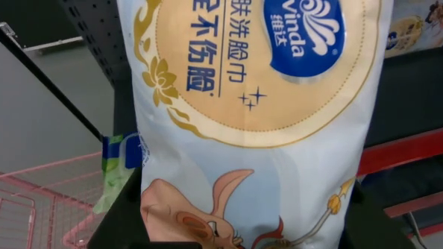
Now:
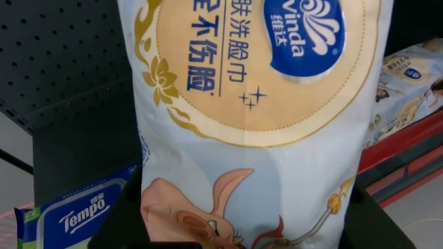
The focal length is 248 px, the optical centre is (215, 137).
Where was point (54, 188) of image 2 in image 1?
[132, 127]
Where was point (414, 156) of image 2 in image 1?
out of view
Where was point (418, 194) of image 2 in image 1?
out of view
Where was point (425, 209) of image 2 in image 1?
out of view
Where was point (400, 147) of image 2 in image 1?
out of view
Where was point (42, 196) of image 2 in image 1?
[122, 131]
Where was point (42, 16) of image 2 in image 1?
out of view
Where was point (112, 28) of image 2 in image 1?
out of view
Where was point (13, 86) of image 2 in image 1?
[111, 36]
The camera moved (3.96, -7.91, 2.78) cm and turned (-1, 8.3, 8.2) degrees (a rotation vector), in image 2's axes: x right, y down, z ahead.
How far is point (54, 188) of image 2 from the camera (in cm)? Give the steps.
In image 1: (132, 127)
Lens distortion: small
Without the rotation = (132, 127) rotated by (1, -8.3, -8.2) degrees = (89, 137)
Disparity in y = 137 - 188 = -51 px
Pixels from centre = 137 - 137 = 0 px
Depth = (focal length * move down - pixels from centre * move ahead) / disparity = (248 * (-7.91) - 0 * 2.78) / (-51) = (-1961.68 - 0) / (-51) = -1961.68 / (-51) = 38.5 cm
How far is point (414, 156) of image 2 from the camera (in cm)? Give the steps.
In image 1: out of view, so can't triangulate
Estimated depth ≈ 81.3 cm
